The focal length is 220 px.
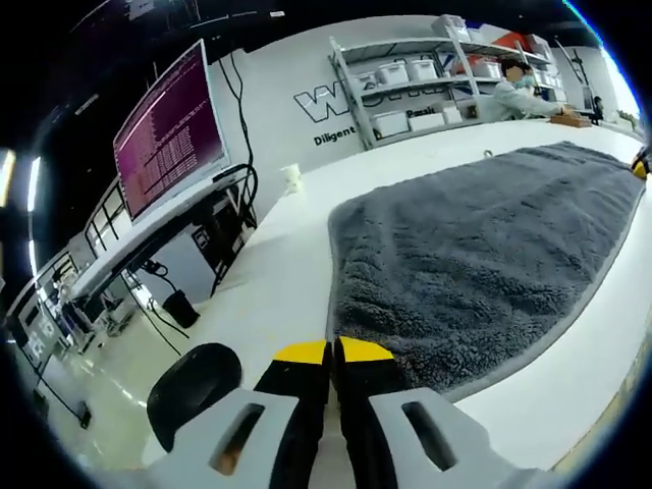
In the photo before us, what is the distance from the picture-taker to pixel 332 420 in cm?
8.1

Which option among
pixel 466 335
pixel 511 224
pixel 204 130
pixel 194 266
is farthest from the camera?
pixel 194 266

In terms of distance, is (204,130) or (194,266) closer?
(204,130)

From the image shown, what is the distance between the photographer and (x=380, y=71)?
1.63 meters

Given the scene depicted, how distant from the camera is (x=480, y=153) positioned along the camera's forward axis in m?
0.38

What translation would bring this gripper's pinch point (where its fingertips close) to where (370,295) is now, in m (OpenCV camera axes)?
(0.030, -0.015, 0.020)

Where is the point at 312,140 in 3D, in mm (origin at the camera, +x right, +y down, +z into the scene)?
(-216, -1281, 2439)

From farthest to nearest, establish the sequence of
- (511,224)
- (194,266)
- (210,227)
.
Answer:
(194,266), (210,227), (511,224)

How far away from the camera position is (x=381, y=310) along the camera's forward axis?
0.13m

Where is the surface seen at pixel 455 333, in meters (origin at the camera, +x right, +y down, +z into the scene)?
(0.067, 0.048, 0.094)

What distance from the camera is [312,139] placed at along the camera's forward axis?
2.44 m

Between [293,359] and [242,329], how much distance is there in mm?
109

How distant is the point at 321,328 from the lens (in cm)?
14.6

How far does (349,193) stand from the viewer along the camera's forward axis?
1.372 feet

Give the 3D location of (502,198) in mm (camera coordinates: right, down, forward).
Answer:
(197, -53, 184)

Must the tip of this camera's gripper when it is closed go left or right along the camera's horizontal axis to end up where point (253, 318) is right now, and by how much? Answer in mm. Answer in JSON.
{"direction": "left", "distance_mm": 68}

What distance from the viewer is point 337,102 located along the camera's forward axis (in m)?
2.24

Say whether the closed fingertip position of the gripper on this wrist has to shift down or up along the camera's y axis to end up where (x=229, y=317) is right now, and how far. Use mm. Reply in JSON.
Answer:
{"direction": "down", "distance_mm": 24}

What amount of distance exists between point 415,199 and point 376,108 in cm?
263.5

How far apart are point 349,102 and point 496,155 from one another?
97.07 inches

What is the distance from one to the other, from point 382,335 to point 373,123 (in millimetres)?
2479

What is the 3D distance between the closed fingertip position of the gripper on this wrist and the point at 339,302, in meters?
0.03

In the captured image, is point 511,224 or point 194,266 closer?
point 511,224

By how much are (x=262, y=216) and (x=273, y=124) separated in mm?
1197

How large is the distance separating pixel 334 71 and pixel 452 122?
157.9cm

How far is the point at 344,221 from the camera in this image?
0.28m

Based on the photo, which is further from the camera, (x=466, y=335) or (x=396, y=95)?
(x=396, y=95)
